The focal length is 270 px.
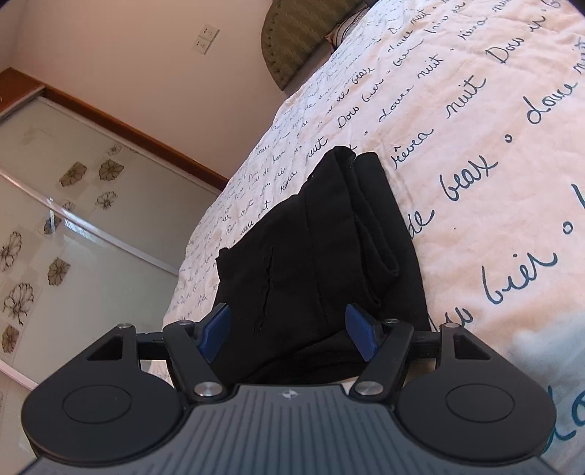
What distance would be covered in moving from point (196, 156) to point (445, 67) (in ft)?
5.850

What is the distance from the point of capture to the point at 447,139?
151 millimetres

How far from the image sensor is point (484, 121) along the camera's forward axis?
12.5cm

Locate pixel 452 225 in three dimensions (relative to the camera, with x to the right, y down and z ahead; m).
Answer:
(0.085, -0.011, 0.126)

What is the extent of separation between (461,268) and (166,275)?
1292 mm

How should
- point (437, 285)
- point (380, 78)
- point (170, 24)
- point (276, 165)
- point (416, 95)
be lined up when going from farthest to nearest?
point (170, 24) > point (276, 165) > point (380, 78) > point (416, 95) > point (437, 285)

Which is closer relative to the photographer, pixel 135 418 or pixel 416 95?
pixel 135 418

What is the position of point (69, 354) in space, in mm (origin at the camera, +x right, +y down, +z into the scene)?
(-831, 410, 717)

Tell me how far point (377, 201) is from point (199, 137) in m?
1.704

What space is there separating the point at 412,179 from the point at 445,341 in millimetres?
126

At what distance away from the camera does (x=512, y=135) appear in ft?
0.343

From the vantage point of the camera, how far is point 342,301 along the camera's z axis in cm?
15.5

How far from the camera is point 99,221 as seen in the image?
112.9 cm

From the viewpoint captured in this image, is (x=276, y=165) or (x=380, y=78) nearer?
(x=380, y=78)

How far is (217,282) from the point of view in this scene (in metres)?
0.469

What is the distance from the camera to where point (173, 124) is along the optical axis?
60.34 inches

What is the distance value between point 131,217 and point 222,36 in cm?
109.8

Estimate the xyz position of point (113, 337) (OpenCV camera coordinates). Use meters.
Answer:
(-0.059, 0.030, 0.074)

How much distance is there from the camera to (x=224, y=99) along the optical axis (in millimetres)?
1413

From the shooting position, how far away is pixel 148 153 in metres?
1.576

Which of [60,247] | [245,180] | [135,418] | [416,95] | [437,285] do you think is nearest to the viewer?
[135,418]

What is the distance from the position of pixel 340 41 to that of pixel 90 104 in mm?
1708

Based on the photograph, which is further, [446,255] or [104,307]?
[104,307]
